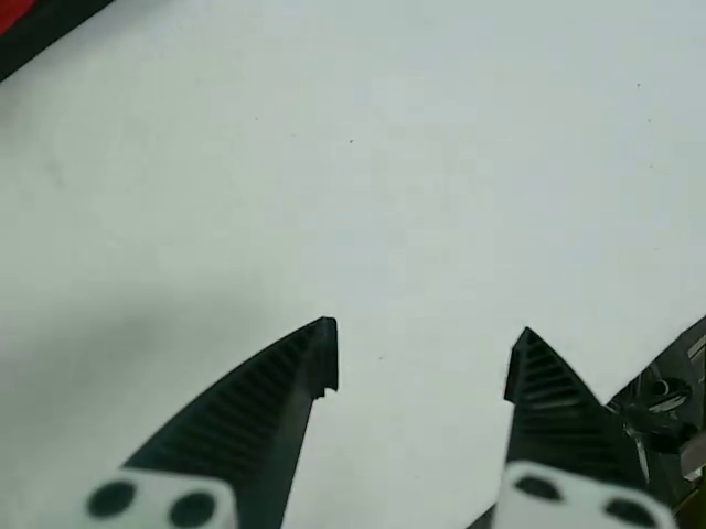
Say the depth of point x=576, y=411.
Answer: 9.4 cm
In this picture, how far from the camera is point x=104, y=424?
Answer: 16.0 cm
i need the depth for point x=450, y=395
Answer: 20.8 cm
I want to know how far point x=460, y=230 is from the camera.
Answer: 21.0 cm
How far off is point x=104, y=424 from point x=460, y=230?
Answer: 14.9 cm
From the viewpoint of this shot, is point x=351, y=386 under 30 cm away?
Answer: yes
